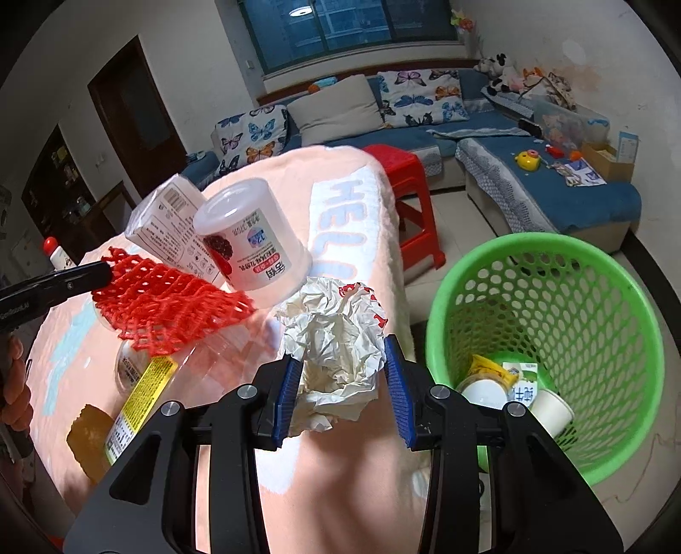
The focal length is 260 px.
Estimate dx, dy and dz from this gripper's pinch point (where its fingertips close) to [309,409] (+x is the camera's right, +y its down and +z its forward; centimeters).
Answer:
(-1.5, 1.9, -3.1)

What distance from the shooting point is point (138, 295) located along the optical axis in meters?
0.14

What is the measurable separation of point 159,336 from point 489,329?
381 millimetres

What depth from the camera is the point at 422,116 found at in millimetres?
1429

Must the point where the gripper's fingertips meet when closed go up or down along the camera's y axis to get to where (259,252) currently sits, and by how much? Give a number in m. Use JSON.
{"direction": "up", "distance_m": 0.054}

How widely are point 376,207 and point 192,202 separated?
0.681 feet

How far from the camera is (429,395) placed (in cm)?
7.3

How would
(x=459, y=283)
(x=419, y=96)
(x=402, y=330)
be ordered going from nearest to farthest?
(x=402, y=330)
(x=459, y=283)
(x=419, y=96)

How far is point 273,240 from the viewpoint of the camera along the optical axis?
0.670ft

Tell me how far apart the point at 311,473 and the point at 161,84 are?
8.607ft

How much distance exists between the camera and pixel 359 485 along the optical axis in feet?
0.37

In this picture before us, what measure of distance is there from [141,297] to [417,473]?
0.22 metres

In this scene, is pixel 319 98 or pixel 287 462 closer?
pixel 287 462

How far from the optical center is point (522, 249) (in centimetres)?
24.6

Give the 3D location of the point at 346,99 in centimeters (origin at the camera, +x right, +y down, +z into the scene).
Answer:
(2.6, -118.2, 149.5)

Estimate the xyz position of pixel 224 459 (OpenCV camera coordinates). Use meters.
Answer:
(-0.028, 0.043, 0.045)

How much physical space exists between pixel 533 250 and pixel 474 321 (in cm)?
11.6

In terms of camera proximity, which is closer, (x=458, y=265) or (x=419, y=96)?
(x=458, y=265)

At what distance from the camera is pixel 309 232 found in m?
0.30

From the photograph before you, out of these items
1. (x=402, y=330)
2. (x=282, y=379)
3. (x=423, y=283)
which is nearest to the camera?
(x=282, y=379)

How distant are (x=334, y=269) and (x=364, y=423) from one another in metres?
0.14

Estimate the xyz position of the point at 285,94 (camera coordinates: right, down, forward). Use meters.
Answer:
(-0.465, -1.477, 1.749)

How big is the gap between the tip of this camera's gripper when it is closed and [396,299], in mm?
98

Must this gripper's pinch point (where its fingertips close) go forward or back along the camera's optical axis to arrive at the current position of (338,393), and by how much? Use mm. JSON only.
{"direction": "back", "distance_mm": 35}

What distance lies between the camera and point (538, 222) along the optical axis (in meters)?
0.70

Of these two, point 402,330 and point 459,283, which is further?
point 459,283

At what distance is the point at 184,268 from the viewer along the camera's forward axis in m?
0.22
